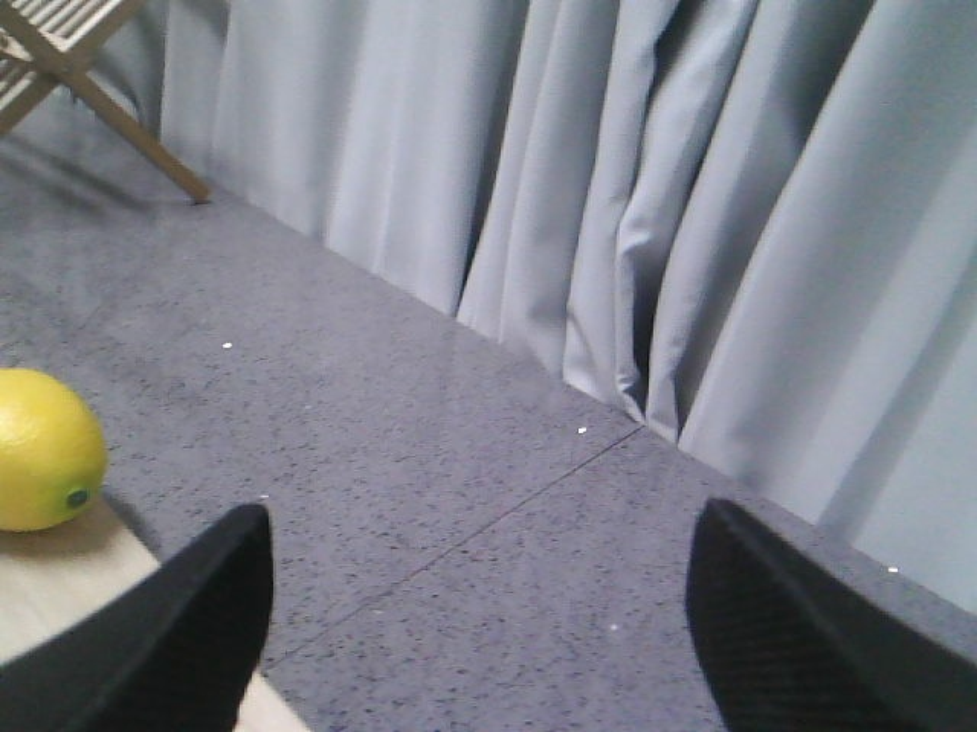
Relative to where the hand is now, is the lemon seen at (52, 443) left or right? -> left
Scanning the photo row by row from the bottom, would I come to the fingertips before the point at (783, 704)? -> no
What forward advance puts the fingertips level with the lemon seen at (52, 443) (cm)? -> 18.1 cm
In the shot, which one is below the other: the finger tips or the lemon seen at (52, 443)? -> the finger tips
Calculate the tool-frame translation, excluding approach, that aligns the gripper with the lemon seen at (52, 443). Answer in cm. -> left 17.9 cm and down 7.4 cm
